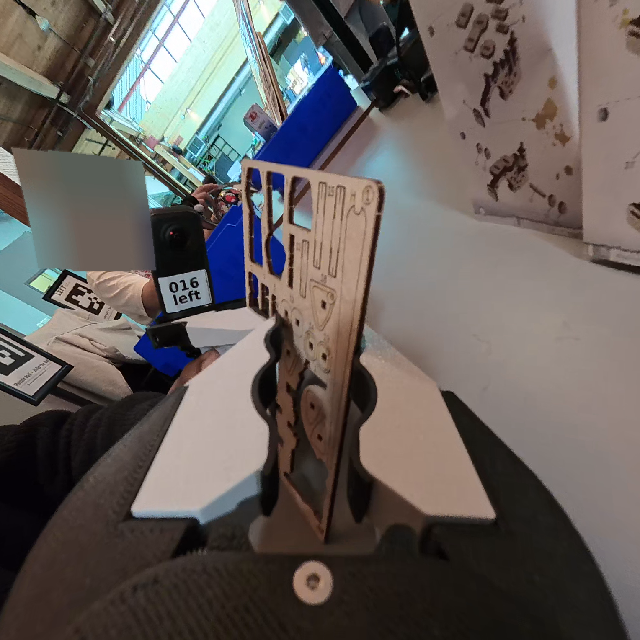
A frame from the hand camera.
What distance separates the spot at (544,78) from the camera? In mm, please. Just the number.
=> 138
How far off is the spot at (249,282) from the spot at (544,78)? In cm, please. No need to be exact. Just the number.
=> 14
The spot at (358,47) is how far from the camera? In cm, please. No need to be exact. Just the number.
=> 143
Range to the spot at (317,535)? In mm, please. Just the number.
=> 163
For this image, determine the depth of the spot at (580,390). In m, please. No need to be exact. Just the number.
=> 0.12
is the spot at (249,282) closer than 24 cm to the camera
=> yes
